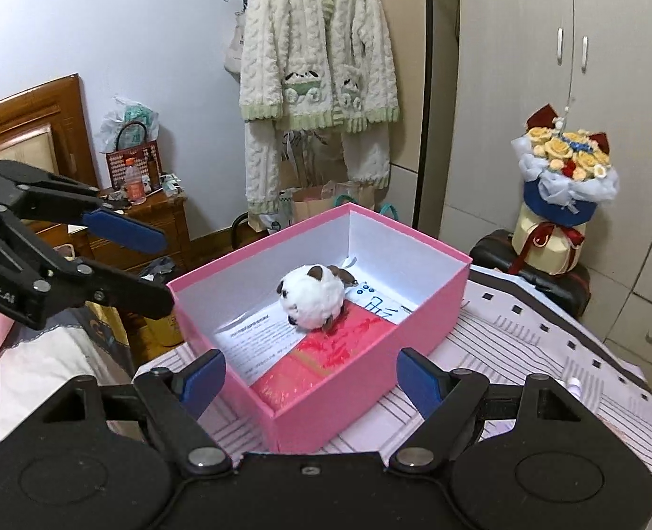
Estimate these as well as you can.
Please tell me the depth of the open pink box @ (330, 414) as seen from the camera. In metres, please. Approx. 0.292 metres
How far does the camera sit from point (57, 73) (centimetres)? Approx. 96.0 centimetres
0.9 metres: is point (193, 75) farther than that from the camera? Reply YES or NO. YES
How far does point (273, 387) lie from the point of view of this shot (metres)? Approx. 0.373 metres
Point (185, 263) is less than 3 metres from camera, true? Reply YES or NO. YES
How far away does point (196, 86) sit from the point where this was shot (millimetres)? Approx. 1386 millimetres
